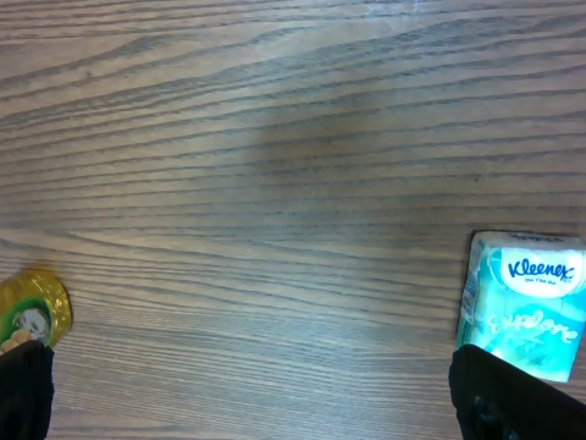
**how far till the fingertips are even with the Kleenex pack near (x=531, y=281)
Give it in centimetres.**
8.7 centimetres from the fingertips.

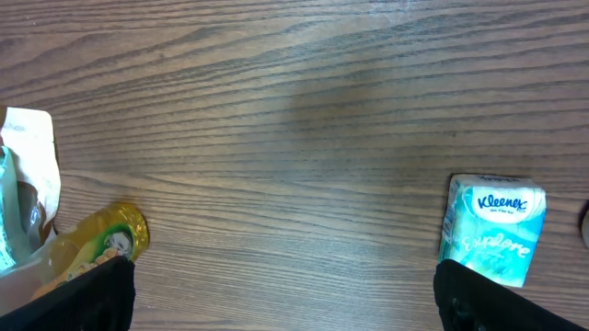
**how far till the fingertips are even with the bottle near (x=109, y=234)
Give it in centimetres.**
13.1 centimetres from the fingertips.

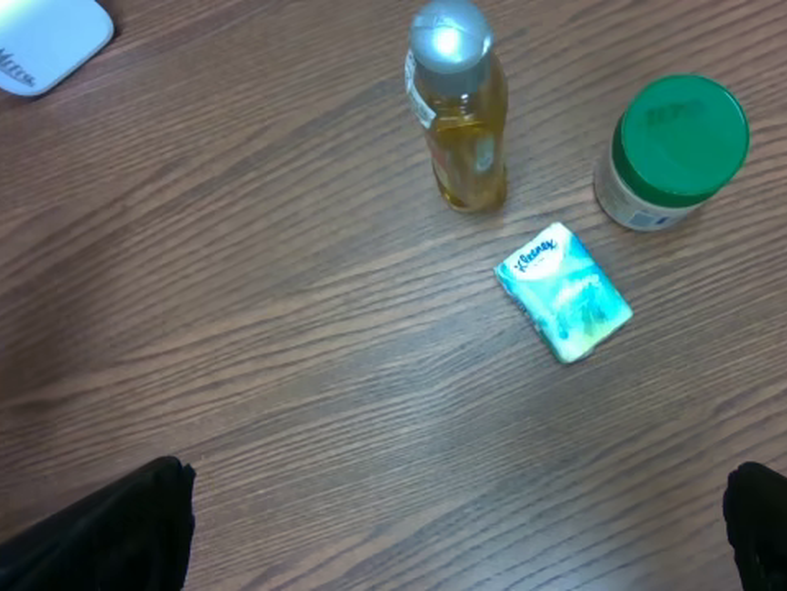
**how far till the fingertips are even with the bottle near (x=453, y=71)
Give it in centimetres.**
14.8 centimetres from the fingertips.

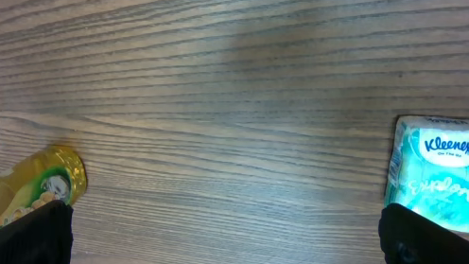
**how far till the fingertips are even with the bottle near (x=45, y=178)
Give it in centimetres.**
13.1 centimetres from the fingertips.

